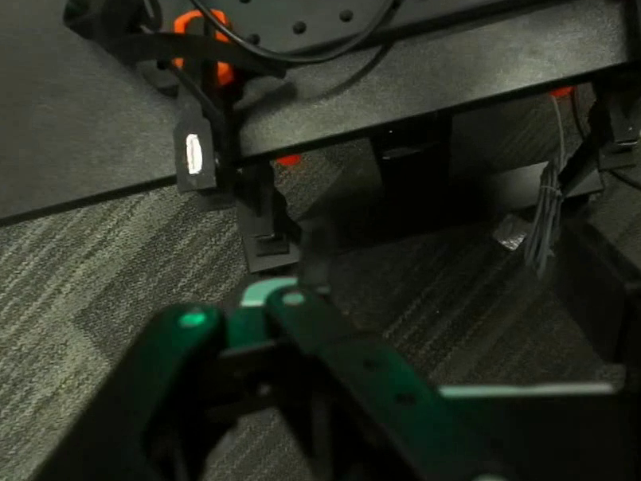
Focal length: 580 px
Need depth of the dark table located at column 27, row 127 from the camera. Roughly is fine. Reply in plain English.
The range from the camera to the dark table located at column 27, row 127 is 0.5 meters.
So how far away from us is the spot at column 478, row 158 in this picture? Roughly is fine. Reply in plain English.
In camera coordinates, the spot at column 478, row 158 has a depth of 1.2 meters.
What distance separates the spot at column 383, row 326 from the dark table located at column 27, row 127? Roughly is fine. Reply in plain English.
Measured in 3D, the distance from the spot at column 383, row 326 to the dark table located at column 27, row 127 is 0.9 meters.
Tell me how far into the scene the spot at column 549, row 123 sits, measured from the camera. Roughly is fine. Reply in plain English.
The distance from the camera to the spot at column 549, row 123 is 1.2 meters.
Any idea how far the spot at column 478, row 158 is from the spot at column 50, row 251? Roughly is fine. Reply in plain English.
The real-world distance between the spot at column 478, row 158 and the spot at column 50, row 251 is approximately 1.0 meters.
